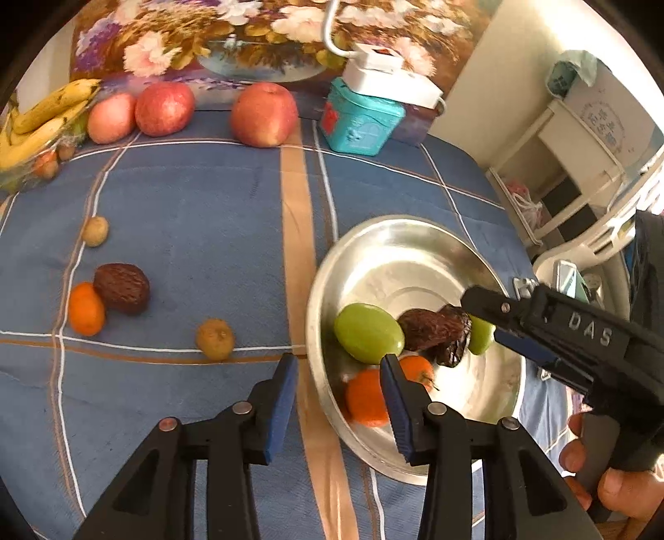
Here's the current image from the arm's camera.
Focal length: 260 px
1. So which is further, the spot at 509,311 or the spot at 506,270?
the spot at 506,270
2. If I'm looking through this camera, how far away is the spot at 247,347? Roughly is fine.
16 centimetres
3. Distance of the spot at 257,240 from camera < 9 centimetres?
no
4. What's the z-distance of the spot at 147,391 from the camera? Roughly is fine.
13 centimetres
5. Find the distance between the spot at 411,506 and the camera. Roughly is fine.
15 centimetres
